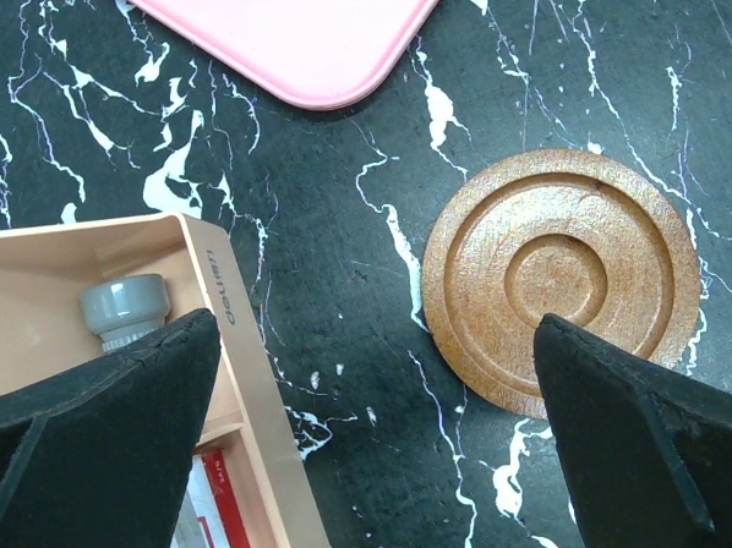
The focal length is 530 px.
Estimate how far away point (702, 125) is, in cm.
22.1
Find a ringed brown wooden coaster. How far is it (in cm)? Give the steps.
Location: (560, 240)
Opposite edges: (429, 328), (682, 224)
Apparent size = √((682 - 429)² + (328 - 224)²) = 274 px
Real size ≈ 10.8 cm
Distance = focal length · real size / apparent size = 530 · 10.8 / 274 = 20.9 cm
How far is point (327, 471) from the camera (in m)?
0.22
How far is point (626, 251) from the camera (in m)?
0.21
